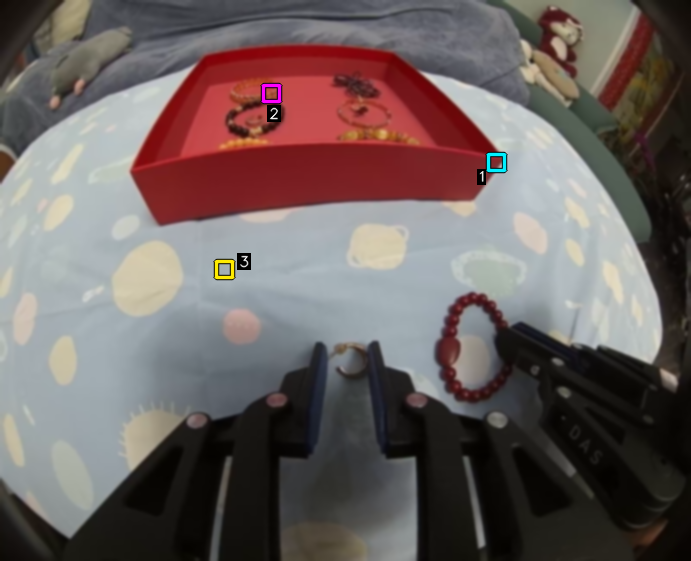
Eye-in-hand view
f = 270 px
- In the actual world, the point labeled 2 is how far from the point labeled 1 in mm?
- 226 millimetres.
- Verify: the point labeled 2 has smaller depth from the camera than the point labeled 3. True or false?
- False.
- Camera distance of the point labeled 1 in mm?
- 156 millimetres.
